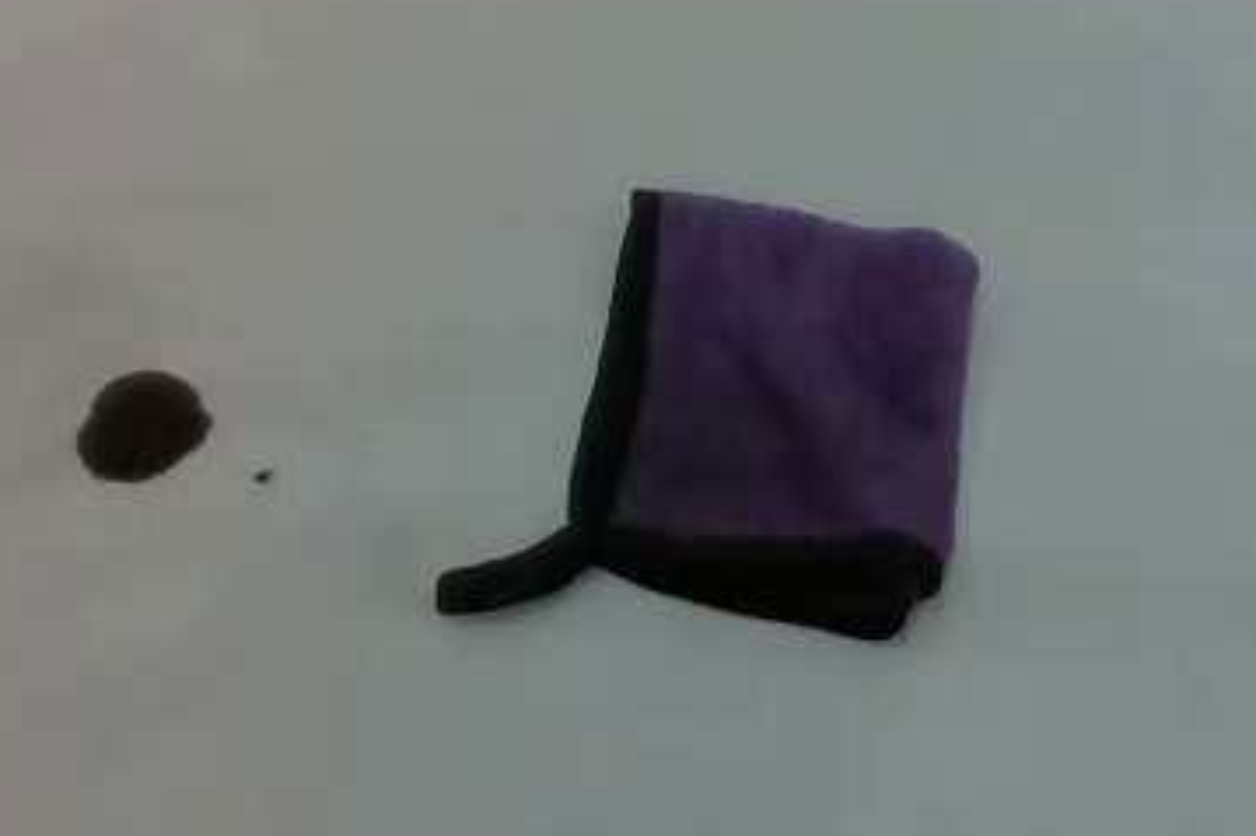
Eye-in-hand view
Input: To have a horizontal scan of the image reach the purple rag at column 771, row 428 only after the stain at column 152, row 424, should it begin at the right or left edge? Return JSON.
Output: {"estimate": "left"}
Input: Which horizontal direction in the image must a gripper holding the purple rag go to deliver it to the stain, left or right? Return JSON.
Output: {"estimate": "left"}
